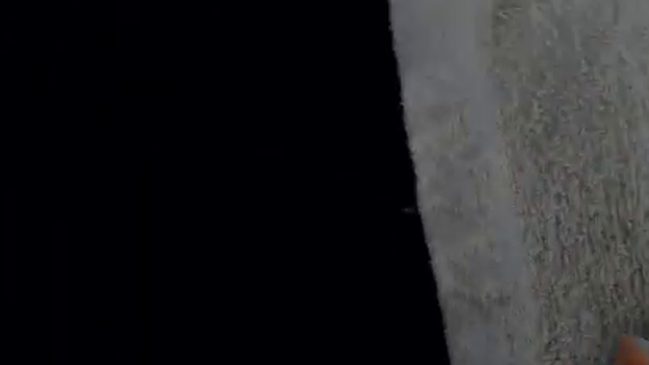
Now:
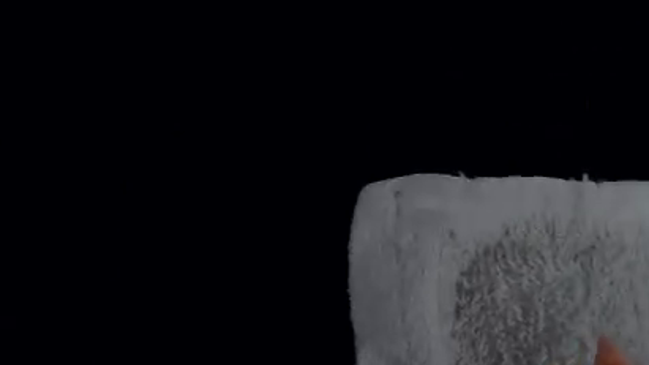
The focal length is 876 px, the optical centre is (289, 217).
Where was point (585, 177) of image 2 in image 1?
out of view
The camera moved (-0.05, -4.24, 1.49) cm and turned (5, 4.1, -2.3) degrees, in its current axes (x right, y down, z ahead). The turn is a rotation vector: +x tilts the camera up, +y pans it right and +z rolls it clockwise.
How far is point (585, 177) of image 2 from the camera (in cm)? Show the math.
In image 1: out of view, so can't triangulate
Depth ≈ 18.0 cm
